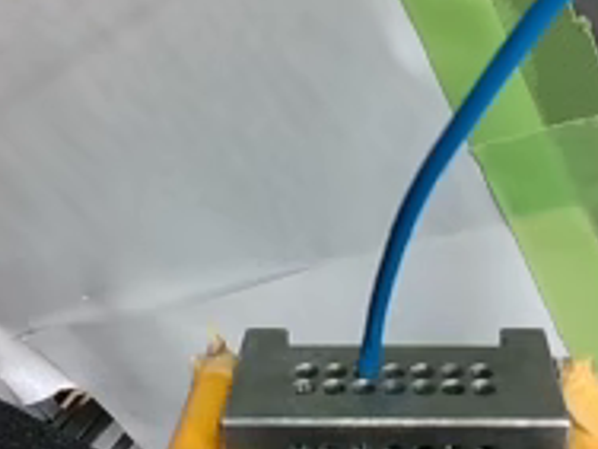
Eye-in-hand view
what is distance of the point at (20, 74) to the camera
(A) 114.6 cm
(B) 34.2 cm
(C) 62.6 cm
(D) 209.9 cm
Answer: (B) 34.2 cm
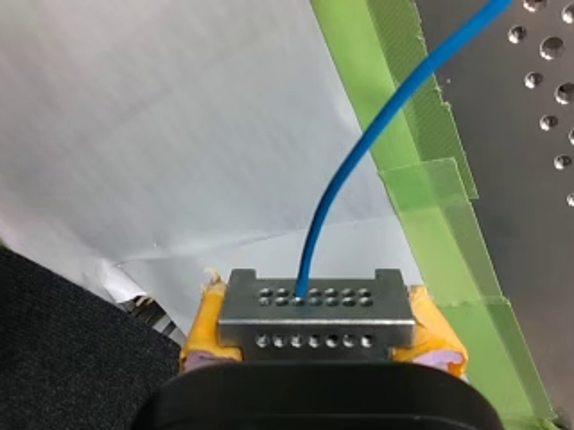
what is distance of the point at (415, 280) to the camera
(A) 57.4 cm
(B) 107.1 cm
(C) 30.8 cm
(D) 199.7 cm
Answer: (C) 30.8 cm
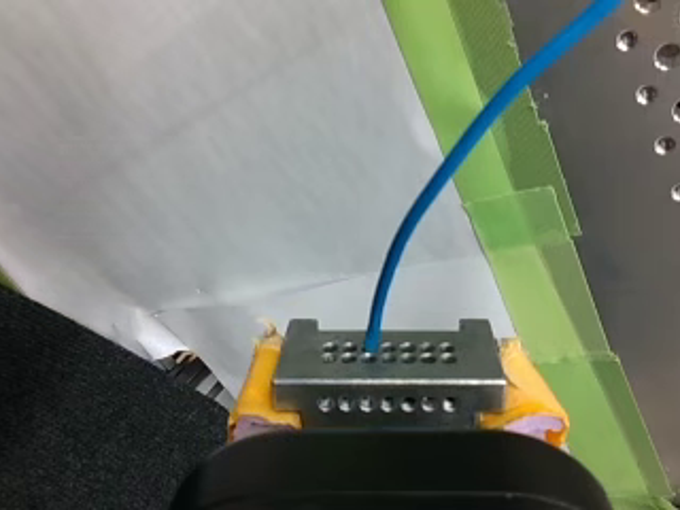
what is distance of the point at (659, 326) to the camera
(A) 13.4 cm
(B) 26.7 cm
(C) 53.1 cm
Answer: (B) 26.7 cm
